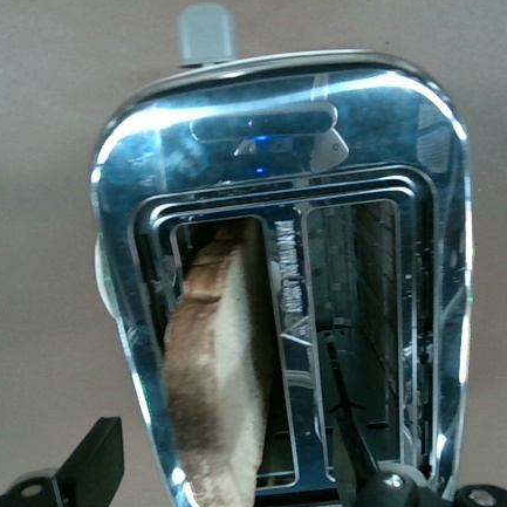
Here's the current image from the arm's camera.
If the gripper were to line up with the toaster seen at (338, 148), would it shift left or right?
Going by the photo, right.
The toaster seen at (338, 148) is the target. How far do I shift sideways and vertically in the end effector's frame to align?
Go 4.0 cm to the right and 10.3 cm up.
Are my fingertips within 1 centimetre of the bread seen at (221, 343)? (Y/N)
N
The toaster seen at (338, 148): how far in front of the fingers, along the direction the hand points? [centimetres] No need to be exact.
Approximately 1 centimetre.
